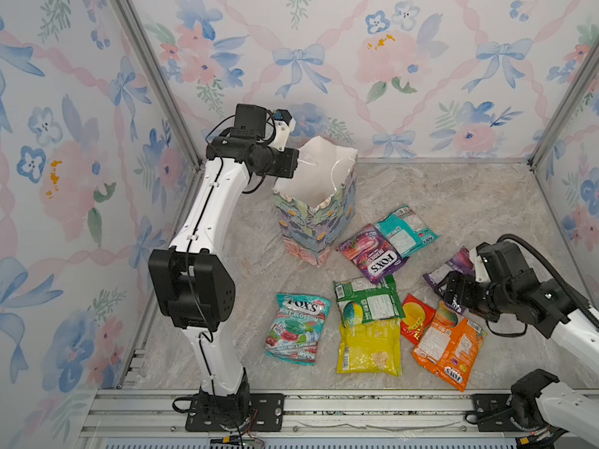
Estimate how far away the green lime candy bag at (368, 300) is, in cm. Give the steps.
Real span ≈ 16.3 cm
Edges: (337, 304), (399, 295)
Span in the image = √((399 − 337)² + (304 − 295)²) = 63 px
Focal length ≈ 360 px
Distance = focal length × real span / span in the image = 360 × 16.3 / 63 = 93.1 cm
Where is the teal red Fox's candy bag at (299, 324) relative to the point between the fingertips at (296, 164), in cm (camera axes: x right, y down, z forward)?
1.1, 38.4, -3.4
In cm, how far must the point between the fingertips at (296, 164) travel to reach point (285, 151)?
10.5
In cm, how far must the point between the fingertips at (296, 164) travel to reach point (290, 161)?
11.0
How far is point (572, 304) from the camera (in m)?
0.531
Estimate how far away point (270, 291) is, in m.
0.932
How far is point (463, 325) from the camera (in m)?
0.846
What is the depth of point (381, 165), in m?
1.223
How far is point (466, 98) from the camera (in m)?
1.085
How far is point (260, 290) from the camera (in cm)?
93.4
